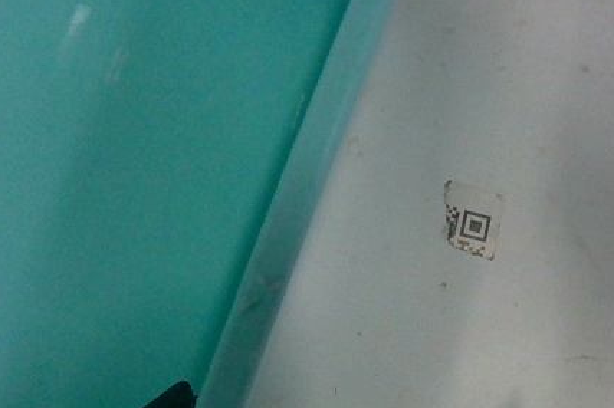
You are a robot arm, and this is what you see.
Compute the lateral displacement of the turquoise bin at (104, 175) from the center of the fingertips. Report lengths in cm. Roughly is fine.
Left by 8 cm.
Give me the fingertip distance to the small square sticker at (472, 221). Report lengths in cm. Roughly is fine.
7 cm.
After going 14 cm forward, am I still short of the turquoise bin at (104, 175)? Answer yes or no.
No.
